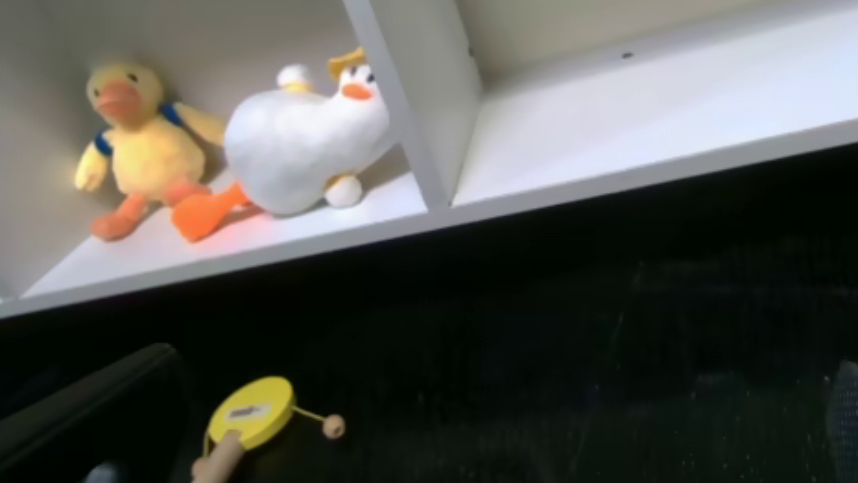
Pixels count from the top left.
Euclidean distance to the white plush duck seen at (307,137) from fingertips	0.266 meters
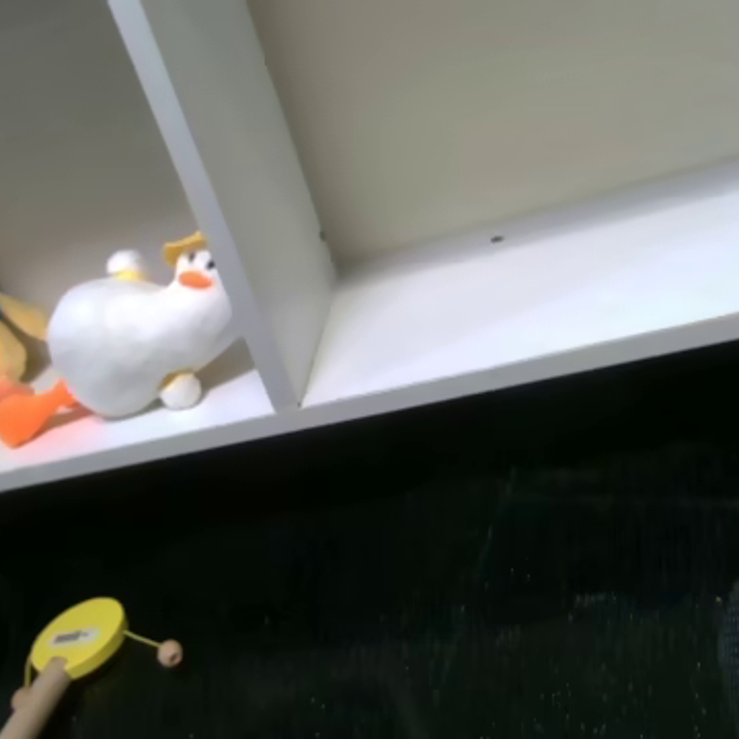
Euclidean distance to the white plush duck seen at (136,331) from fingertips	0.267 meters
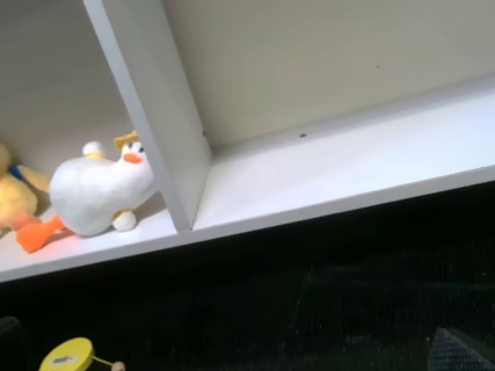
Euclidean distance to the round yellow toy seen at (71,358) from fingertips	0.298 meters
